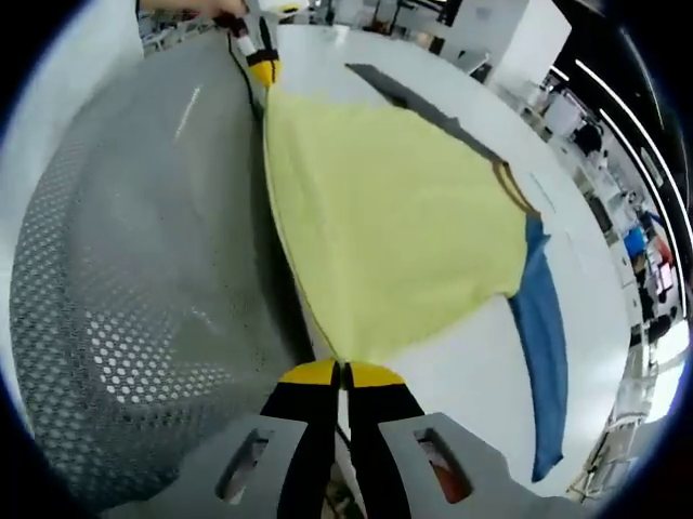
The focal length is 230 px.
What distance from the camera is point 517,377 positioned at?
0.170m

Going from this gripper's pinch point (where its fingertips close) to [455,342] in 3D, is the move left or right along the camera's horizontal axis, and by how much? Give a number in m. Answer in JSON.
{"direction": "right", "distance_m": 0.089}

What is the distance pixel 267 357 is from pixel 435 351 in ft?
0.440

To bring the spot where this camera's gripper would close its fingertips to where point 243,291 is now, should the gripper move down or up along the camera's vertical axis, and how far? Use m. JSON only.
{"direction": "up", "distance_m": 0.030}

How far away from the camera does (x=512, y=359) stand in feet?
0.587

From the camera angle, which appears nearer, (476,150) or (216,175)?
(216,175)

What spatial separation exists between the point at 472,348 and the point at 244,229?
23.8 centimetres

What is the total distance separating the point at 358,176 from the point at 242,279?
16.0cm

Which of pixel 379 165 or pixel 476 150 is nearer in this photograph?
pixel 379 165

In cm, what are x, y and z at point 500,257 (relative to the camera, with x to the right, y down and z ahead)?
(18.9, -0.2, 22.7)

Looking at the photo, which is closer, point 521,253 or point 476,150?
point 521,253

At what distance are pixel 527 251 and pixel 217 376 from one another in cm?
38.4

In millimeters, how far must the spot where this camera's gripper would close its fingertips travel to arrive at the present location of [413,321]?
69

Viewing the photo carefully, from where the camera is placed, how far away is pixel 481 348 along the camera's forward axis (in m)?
0.179

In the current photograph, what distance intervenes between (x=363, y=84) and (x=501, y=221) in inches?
15.06

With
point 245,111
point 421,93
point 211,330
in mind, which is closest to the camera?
point 211,330

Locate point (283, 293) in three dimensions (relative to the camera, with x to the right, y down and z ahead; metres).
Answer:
(-0.047, 0.027, 0.177)

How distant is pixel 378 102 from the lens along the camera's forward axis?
0.348 m

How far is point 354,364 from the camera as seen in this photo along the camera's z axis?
0.335 feet

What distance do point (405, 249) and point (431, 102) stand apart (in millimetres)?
441

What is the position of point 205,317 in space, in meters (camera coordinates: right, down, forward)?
(-0.104, 0.044, 0.149)

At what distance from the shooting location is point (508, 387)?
0.538ft

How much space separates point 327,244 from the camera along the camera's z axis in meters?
0.194

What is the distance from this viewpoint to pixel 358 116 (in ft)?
0.992

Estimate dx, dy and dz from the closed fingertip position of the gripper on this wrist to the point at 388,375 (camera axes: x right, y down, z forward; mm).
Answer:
(9, -5, -38)

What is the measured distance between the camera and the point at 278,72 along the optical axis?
0.256 m

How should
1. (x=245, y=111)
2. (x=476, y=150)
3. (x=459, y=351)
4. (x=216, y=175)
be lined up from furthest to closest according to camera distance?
(x=476, y=150) > (x=245, y=111) > (x=216, y=175) > (x=459, y=351)
